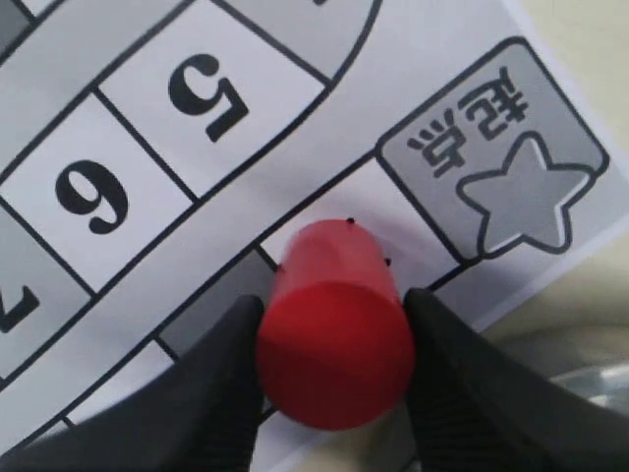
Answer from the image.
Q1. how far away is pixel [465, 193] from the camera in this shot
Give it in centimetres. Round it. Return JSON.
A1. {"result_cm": 15}

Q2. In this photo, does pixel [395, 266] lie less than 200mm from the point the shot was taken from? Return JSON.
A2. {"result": true}

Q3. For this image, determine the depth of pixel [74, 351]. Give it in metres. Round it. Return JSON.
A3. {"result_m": 0.16}

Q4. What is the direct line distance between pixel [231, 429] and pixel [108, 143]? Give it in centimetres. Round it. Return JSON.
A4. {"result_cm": 10}

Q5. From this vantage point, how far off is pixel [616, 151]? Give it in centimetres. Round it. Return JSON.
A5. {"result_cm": 14}

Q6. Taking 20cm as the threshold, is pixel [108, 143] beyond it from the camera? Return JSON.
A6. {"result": false}

